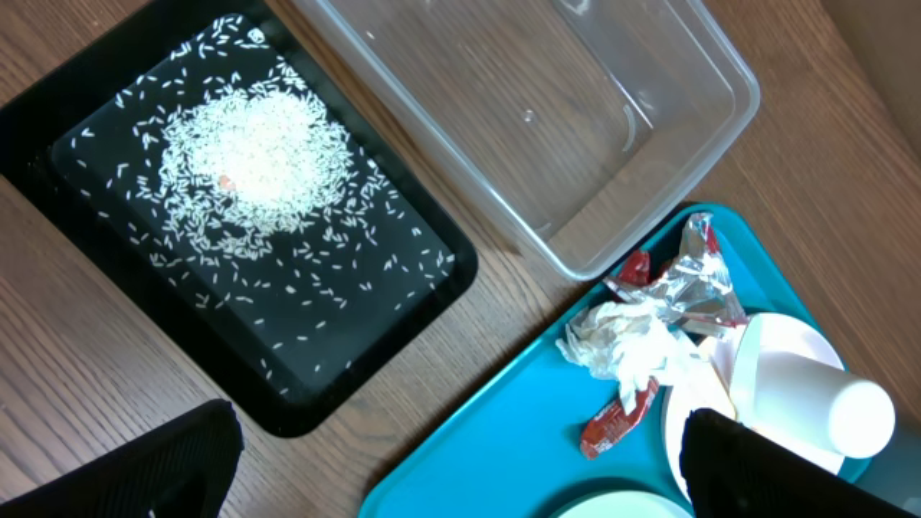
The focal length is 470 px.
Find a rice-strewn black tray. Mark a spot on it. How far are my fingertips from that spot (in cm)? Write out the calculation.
Where the fingertips would meet: at (457, 425), depth ≈ 9.5 cm
Rice-strewn black tray: at (295, 318), depth ≈ 34.4 cm
Forward = object depth - fingertip depth = 34.4 - 9.5 = 24.9 cm
Right of the fingertips ≈ -12.1 cm
Down from the fingertips ≈ 0.9 cm
Distance = sqrt(forward^2 + right^2 + down^2) = sqrt(24.9^2 + (-12.1)^2 + 0.9^2) = 27.7 cm
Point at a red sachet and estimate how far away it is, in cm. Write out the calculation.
Position in the image: (609, 425)
Opposite edges: (581, 451), (657, 383)
Apparent size = sqrt((657 - 581)^2 + (451 - 383)^2) = 102 px
Actual size ≈ 8.3 cm
Distance = focal length * actual size / apparent size = 470 * 8.3 / 102 = 38.2 cm
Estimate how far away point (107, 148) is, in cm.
31.8
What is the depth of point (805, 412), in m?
0.35
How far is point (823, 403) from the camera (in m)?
0.34
